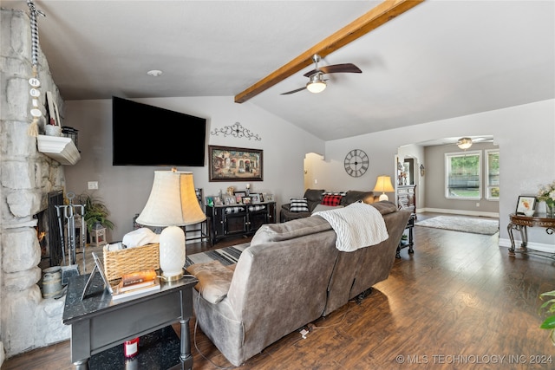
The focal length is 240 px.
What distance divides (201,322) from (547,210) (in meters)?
5.21

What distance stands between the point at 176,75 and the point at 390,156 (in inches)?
199

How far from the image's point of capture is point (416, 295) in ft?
8.61

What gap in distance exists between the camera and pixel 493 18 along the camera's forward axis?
256 cm

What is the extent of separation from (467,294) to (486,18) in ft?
9.67

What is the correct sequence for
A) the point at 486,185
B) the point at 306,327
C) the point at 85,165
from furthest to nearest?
the point at 486,185
the point at 85,165
the point at 306,327

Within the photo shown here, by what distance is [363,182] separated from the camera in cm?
666

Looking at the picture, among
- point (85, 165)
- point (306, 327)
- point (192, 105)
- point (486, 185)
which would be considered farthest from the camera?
point (486, 185)

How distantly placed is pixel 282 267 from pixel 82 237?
9.92 feet

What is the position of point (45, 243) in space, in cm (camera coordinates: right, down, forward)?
(-232, 58, 242)

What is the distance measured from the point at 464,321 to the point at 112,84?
5018 mm

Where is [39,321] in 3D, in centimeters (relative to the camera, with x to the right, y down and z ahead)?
(-182, 104, 186)

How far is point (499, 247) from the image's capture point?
14.2 feet

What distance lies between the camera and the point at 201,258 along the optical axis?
3.90 metres

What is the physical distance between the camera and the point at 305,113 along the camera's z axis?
5789 mm

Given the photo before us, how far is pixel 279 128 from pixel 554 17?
4687 millimetres

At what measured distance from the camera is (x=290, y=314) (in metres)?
1.79

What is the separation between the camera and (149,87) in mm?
3908

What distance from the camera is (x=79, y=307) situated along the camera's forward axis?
4.01 feet

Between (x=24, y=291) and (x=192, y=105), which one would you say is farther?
(x=192, y=105)

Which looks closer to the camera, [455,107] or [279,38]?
[279,38]

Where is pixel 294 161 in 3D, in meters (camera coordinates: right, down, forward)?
(0.46, -0.64, 6.62)

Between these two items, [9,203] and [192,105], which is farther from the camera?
[192,105]
